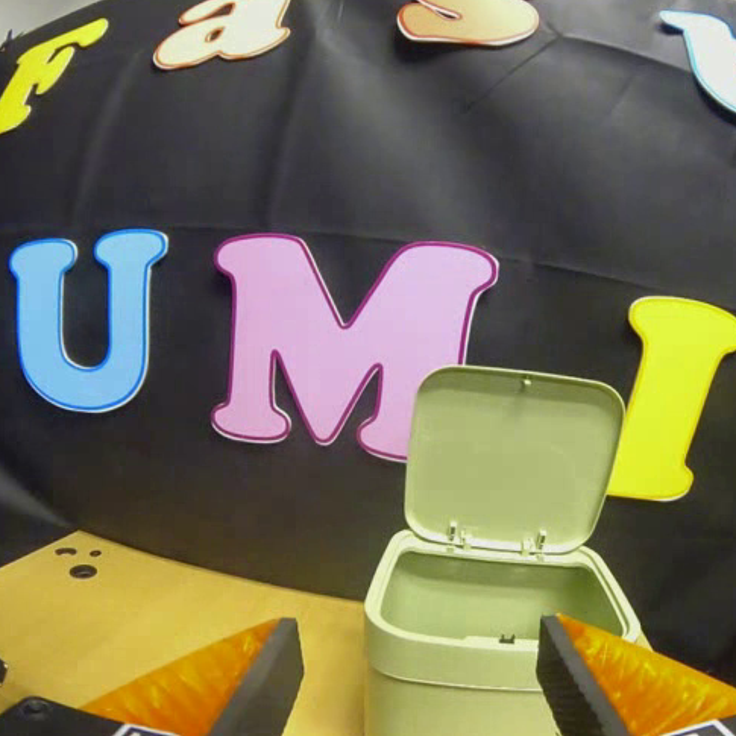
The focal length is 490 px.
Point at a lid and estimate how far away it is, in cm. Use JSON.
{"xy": [515, 430], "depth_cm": 42.9}
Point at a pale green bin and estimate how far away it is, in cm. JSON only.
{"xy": [487, 566], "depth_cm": 47.4}
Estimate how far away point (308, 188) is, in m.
0.524
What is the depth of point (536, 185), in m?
0.503
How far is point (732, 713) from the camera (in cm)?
7.3
